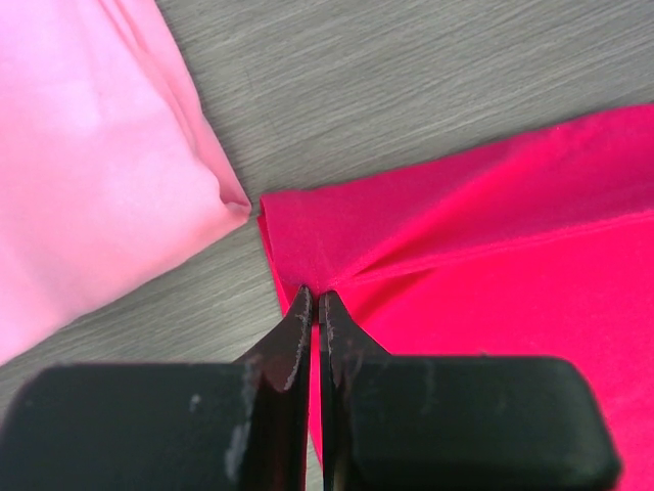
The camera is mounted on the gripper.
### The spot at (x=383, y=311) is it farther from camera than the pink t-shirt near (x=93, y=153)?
yes

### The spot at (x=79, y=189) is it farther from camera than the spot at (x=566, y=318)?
no

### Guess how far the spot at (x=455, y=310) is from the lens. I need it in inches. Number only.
10.6

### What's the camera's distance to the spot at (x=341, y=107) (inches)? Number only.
10.1

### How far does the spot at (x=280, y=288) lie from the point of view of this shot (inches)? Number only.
10.2

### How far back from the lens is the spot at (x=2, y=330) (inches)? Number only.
8.7

